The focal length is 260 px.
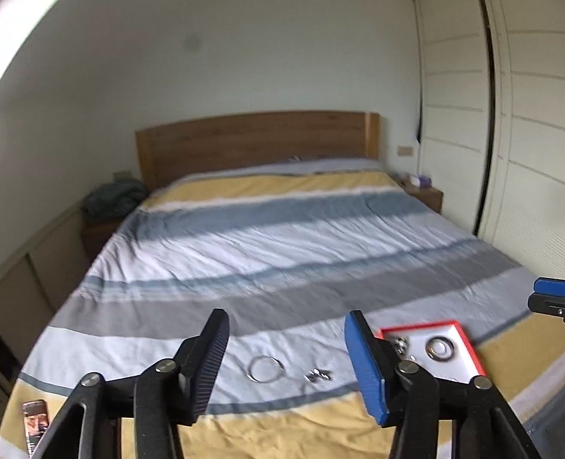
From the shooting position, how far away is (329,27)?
5.222 ft

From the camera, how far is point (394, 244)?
35.84 inches

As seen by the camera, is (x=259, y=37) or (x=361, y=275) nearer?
(x=361, y=275)

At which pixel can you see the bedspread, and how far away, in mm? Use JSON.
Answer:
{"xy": [302, 255], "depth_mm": 878}

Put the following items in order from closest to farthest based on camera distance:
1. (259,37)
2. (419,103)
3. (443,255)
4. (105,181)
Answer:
(443,255)
(259,37)
(105,181)
(419,103)

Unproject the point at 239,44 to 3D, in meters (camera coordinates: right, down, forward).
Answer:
(-0.314, -1.347, 1.560)

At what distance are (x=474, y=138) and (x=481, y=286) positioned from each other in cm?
137.0

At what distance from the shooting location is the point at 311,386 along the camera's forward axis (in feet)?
1.423

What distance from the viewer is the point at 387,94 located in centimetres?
187.0

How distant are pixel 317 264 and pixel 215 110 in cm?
144.7

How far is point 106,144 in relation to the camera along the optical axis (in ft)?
5.358

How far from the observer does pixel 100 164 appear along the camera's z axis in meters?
1.678

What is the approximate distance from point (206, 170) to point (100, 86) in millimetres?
1147

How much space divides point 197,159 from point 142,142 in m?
0.452

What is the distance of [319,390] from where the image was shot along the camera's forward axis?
1.386ft

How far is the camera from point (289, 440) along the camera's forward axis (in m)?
0.329

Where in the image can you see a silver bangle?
(267, 369)

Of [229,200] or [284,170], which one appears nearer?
[229,200]

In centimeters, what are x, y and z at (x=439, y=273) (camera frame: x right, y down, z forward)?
(49.8, 13.3, 72.4)
